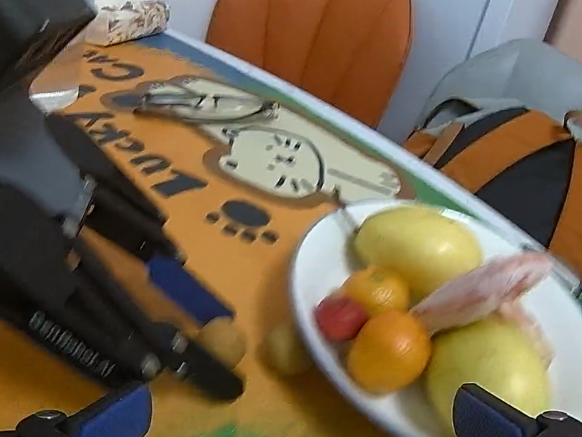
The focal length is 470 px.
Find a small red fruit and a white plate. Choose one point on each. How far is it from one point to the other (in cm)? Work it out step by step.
Small red fruit: pixel (341, 315), depth ≈ 23.5 cm
White plate: pixel (323, 262), depth ≈ 28.0 cm
Difference across the image ≈ 2.9 cm
Depth difference = 28.0 - 23.5 = 4.5 cm
Total distance = √(difference across the image² + depth difference²) = √(2.9² + 4.5²) = 5.4 cm
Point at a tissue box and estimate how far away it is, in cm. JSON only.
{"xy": [134, 19], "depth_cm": 58.6}
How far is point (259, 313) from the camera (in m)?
0.28
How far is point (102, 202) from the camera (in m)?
0.20
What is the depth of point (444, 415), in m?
0.21
